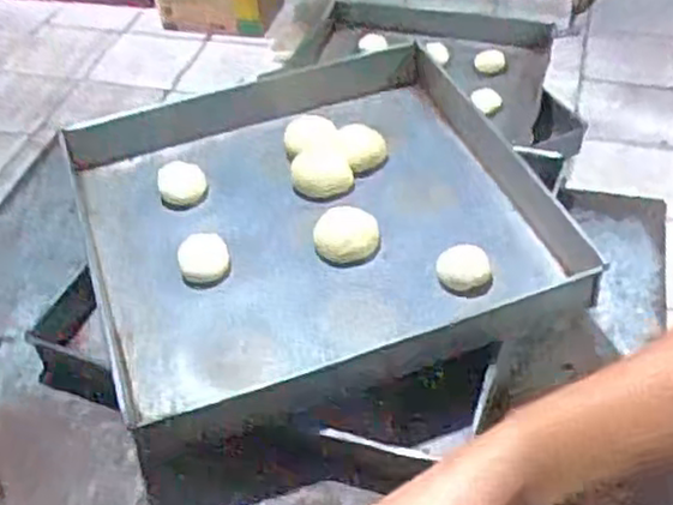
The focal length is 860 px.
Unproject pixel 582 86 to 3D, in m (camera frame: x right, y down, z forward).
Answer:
(0.685, -0.461, 2.376)

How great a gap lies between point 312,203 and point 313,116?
10.7 cm

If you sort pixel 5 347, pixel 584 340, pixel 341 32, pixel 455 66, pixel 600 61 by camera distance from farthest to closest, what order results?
pixel 600 61 → pixel 341 32 → pixel 455 66 → pixel 5 347 → pixel 584 340

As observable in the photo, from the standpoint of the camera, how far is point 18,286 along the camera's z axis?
3.338ft

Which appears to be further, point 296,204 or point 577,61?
point 577,61

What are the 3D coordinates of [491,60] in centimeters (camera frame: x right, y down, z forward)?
(28.5, -35.4, 157.7)

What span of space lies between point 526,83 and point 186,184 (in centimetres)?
75.5

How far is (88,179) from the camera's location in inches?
40.20

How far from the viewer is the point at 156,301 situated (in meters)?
0.91

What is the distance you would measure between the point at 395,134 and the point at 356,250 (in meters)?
0.19

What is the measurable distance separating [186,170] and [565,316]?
467 millimetres

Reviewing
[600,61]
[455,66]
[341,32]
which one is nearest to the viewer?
[455,66]

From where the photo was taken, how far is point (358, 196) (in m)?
0.98

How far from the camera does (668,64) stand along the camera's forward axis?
90.39 inches

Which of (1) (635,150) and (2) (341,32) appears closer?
(2) (341,32)

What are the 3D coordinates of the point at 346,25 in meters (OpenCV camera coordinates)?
(0.023, -0.532, 2.021)

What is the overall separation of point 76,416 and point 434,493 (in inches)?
26.45

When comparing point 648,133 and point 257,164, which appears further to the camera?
point 648,133

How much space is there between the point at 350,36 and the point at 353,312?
1.25 metres

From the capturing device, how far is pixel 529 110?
155.1cm

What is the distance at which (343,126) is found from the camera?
1.03 metres

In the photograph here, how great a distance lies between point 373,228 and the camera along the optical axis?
917 millimetres

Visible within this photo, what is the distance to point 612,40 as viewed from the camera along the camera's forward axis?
236.6 centimetres
